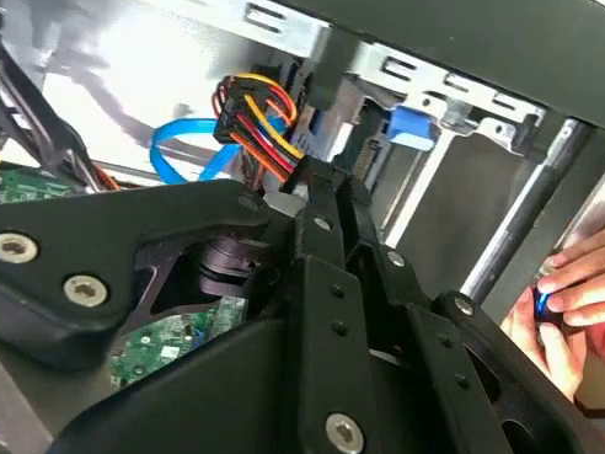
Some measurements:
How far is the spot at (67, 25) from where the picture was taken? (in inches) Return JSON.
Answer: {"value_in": 10.8}
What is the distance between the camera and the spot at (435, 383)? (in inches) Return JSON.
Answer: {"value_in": 3.2}
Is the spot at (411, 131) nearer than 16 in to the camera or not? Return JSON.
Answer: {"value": true}
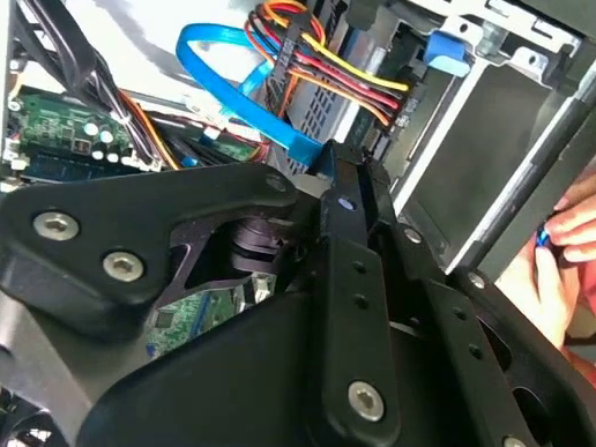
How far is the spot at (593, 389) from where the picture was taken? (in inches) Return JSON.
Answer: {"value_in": 3.6}
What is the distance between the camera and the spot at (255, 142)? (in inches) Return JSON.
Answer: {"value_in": 10.9}
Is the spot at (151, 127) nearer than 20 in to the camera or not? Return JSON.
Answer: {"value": true}
